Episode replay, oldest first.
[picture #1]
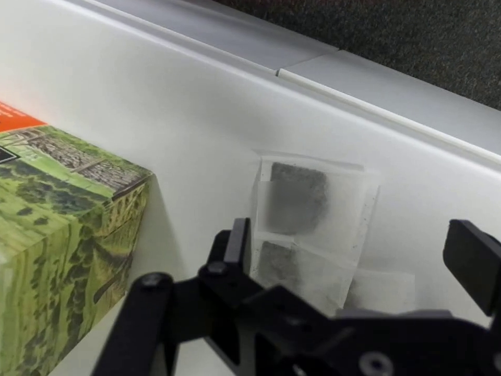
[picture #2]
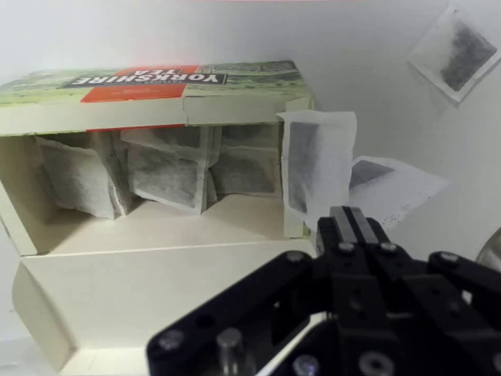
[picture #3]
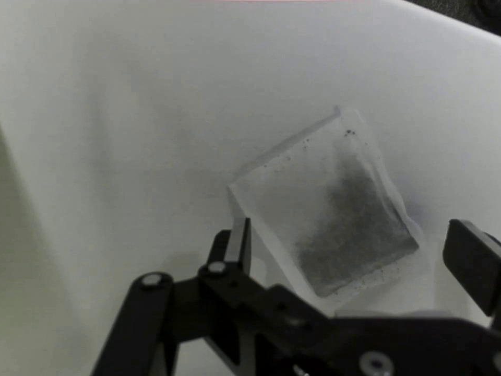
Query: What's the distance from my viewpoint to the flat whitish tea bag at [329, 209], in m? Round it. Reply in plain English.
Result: It's about 0.17 m away.
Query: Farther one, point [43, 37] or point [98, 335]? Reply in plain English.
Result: Point [98, 335], I'd say.
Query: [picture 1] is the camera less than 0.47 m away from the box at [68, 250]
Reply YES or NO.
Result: YES
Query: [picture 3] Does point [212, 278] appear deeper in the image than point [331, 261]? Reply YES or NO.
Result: NO
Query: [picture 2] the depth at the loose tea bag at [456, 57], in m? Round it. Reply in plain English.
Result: Roughly 0.35 m from the viewpoint.
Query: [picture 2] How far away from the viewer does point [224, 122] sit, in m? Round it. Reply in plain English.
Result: 0.26 m from the camera.
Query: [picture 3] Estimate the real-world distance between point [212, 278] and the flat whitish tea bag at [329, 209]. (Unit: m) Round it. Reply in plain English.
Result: approx 0.08 m
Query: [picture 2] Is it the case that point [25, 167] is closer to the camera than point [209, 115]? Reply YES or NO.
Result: NO
